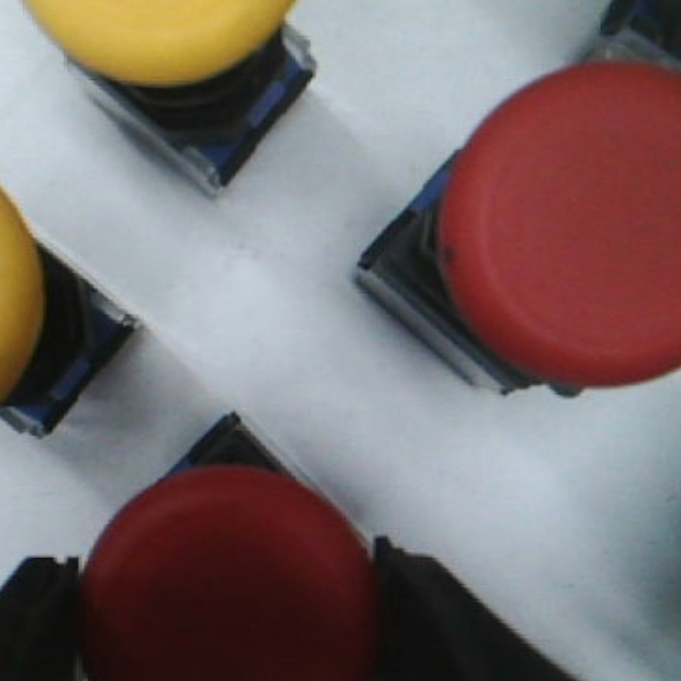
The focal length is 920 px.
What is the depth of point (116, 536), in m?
0.115
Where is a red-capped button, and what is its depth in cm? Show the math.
Pixel: (231, 608)
Edges: (81, 621), (378, 621)
Span in the image = 378 - 81 = 297 px
Actual span: about 3.7 cm
Distance = focal length * actual span / span in the image = 920 * 3.7 / 297 = 11.5 cm
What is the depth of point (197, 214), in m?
0.183
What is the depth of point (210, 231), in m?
0.183
